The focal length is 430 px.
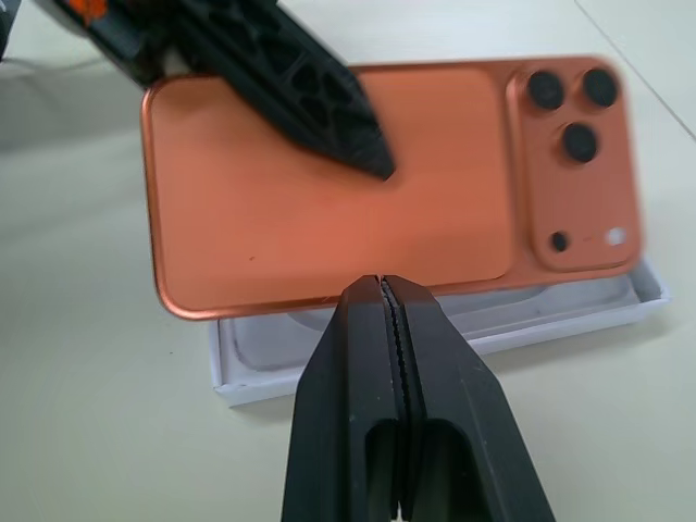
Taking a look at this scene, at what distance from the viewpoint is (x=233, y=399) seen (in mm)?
162

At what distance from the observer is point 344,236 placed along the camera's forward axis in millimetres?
121

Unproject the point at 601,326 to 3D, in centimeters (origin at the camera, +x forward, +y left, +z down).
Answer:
(18.3, -11.2, 2.9)

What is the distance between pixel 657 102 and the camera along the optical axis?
0.27 meters

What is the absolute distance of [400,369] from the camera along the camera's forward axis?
0.218 feet

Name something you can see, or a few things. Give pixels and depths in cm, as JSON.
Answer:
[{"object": "shallow white box", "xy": [566, 315], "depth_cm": 18.3}]

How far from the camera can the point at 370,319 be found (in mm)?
74

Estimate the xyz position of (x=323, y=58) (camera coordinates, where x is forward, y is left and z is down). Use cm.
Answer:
(11.7, 0.5, -5.5)

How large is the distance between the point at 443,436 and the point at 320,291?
66 millimetres

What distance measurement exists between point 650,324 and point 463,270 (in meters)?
0.12

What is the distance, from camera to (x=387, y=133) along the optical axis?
12.6 centimetres

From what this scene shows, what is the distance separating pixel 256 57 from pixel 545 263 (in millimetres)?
104

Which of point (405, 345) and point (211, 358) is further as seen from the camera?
point (211, 358)

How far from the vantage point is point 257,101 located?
11.9 centimetres

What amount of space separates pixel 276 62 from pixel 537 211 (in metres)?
0.09

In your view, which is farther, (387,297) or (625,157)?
(625,157)

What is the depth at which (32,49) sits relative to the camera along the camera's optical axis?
0.29 m

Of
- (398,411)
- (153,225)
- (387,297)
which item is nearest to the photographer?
(398,411)
